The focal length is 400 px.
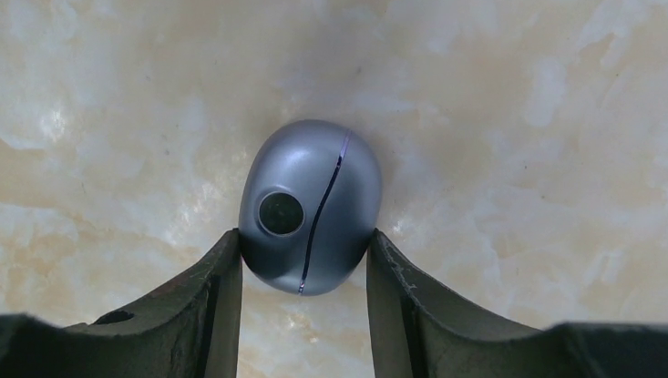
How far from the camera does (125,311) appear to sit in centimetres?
7.5

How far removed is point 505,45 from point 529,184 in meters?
0.06

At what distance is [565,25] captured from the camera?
5.75 inches

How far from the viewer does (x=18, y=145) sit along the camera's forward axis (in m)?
0.15

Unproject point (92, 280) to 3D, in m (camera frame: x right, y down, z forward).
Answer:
(-0.103, 0.039, 0.164)

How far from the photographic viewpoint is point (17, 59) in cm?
14.1

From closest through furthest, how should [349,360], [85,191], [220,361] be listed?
[220,361] < [85,191] < [349,360]

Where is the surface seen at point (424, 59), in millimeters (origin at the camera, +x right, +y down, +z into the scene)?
(33, -48, 147)

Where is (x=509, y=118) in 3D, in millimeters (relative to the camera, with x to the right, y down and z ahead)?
(68, -27, 154)

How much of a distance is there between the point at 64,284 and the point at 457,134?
17.5 cm

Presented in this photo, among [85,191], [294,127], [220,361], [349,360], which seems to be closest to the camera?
[220,361]

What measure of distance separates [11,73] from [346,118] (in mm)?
128

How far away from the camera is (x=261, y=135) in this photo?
152mm

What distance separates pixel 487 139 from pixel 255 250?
0.10m

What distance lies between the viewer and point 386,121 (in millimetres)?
152

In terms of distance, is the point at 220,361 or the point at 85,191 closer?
the point at 220,361

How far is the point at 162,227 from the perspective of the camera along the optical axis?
15.9 cm

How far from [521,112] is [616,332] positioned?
0.440 ft

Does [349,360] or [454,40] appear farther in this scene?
[349,360]

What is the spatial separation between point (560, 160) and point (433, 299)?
10.7 cm

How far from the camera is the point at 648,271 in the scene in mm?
173

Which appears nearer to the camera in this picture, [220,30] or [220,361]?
[220,361]

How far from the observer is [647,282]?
174 mm
